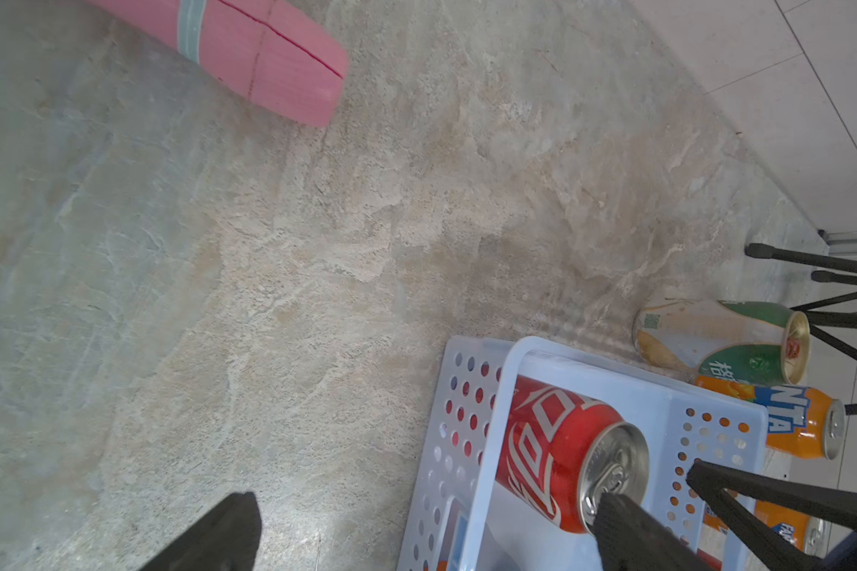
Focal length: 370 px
What's the range from the camera to the red can near [573, 452] (centimetres)?
about 17 cm

Of the bright green can near [744, 342] and the pink roll near [201, 7], which sits deeper in the scene?
the bright green can

width of the bright green can near [744, 342] (centimetres)?
about 6 cm

